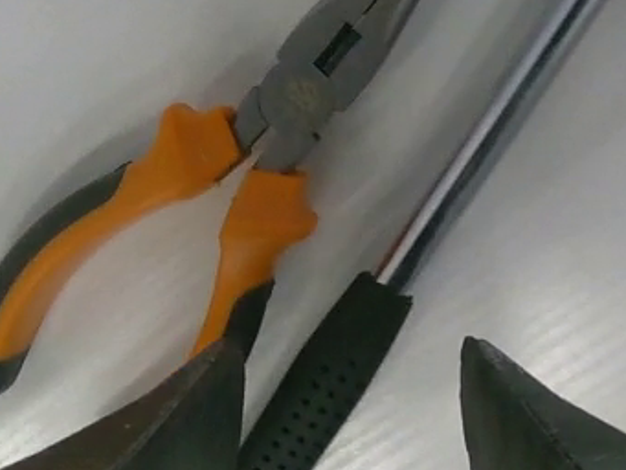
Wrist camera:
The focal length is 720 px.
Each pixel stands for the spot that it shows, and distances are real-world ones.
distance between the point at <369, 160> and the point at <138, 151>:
5.5 cm
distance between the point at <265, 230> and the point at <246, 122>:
2.3 cm
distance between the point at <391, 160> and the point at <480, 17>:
3.6 cm
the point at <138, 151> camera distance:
17.2 cm
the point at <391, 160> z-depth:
16.4 cm
